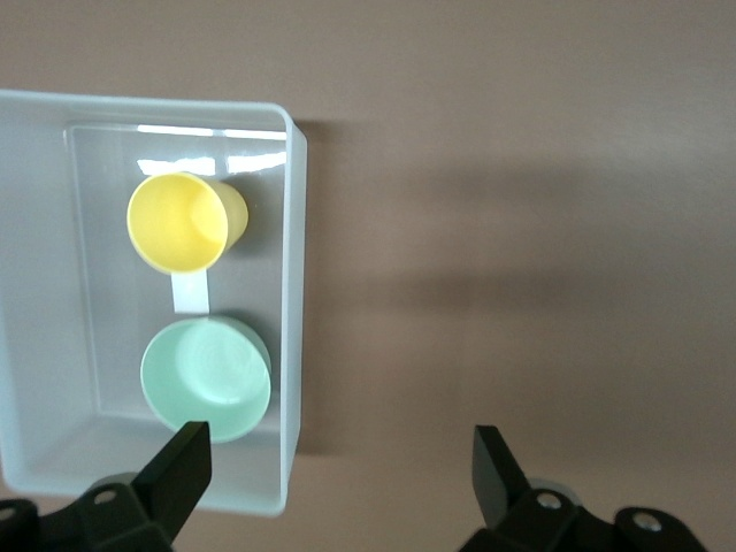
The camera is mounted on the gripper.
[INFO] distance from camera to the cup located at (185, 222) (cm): 38.8
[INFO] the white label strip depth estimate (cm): 43.0
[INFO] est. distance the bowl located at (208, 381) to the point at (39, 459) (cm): 15.6
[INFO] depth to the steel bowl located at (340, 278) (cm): not found
